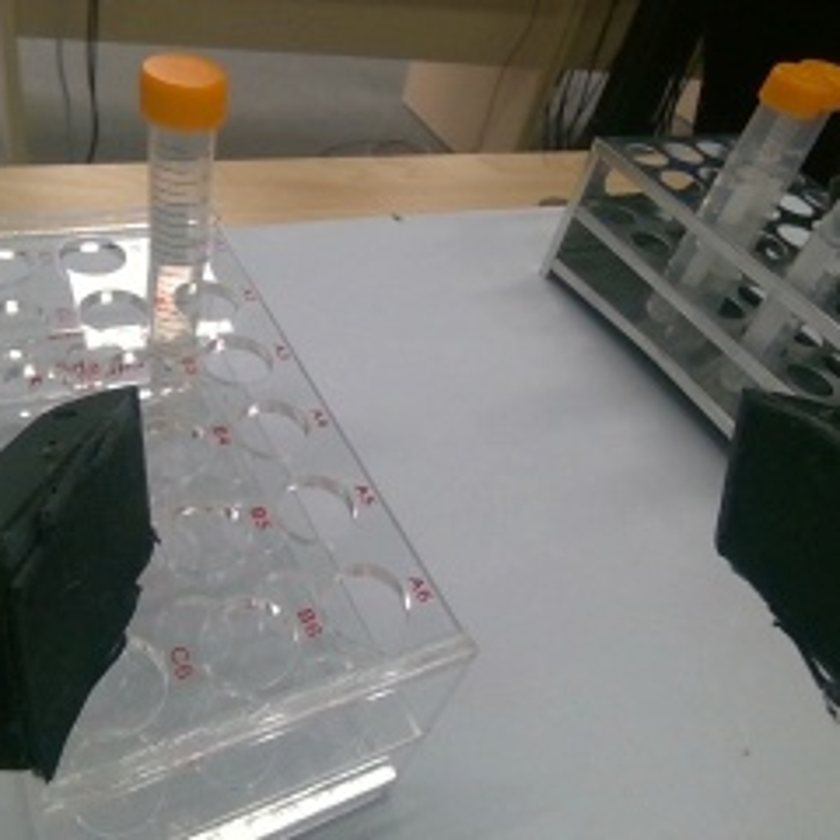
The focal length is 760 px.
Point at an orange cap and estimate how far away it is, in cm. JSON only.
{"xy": [183, 78], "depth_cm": 17.6}
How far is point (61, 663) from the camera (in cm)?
7.2
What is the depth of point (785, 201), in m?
0.327
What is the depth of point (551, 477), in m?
0.283
